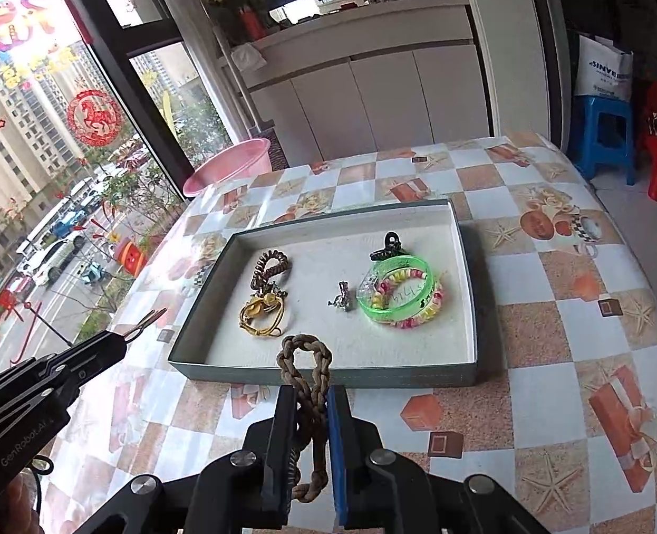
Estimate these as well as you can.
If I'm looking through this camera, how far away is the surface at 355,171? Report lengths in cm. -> Depth: 53.6 cm.
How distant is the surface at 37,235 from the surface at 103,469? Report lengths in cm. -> Best guess: 83.8 cm.
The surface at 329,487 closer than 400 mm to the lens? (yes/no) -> Yes
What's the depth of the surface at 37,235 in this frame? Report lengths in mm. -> Approximately 688 mm.
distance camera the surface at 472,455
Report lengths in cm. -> 18.5 cm, roughly.
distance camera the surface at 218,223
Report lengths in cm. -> That's 54.9 cm.
